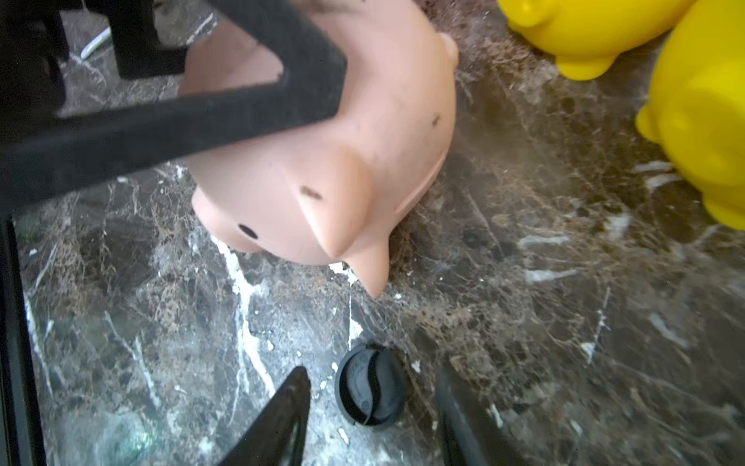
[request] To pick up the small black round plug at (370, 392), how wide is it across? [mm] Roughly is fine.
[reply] It's about 37 mm across.
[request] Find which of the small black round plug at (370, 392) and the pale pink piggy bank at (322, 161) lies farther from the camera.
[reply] Looks like the small black round plug.
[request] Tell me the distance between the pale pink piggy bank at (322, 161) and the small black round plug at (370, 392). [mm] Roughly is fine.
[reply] ~112 mm
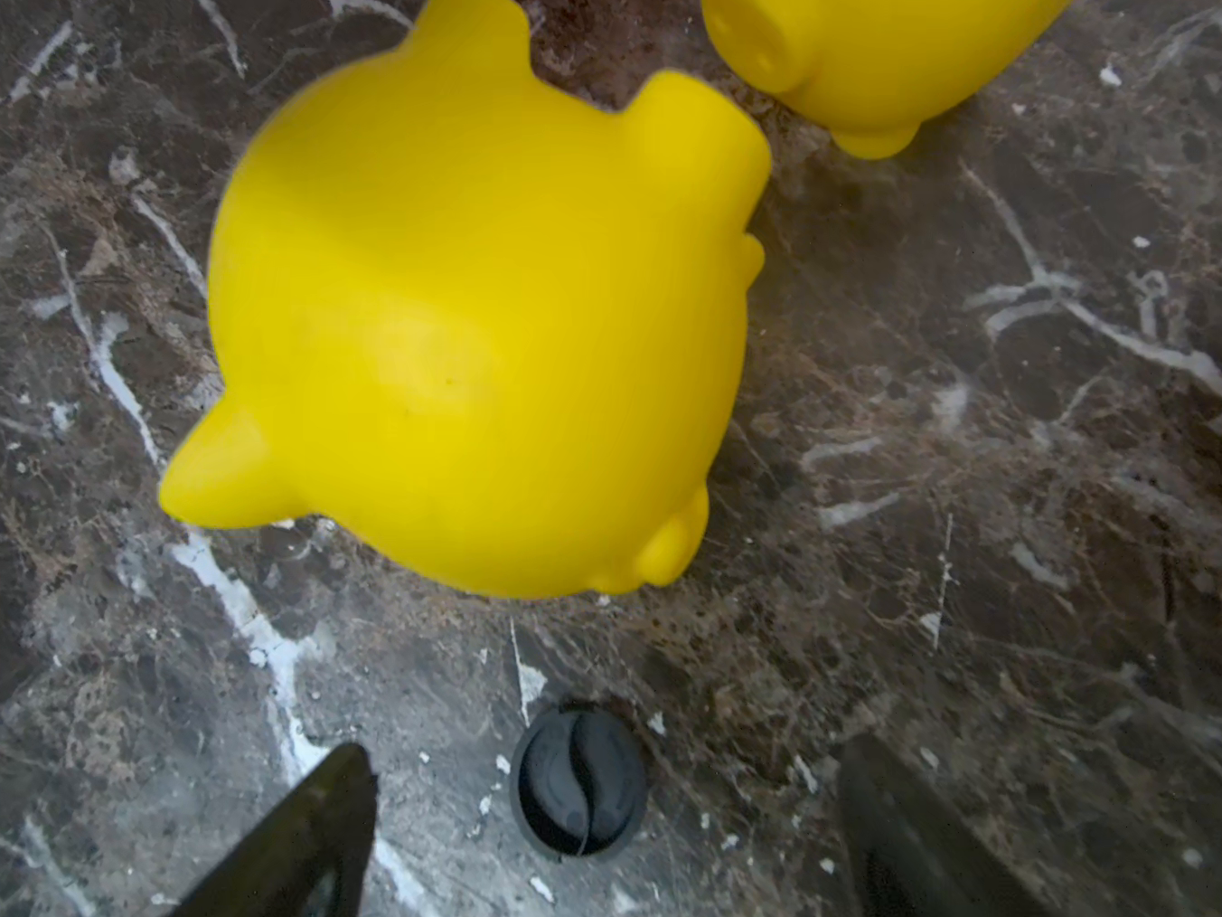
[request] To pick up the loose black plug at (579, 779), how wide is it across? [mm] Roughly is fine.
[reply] It's about 37 mm across.
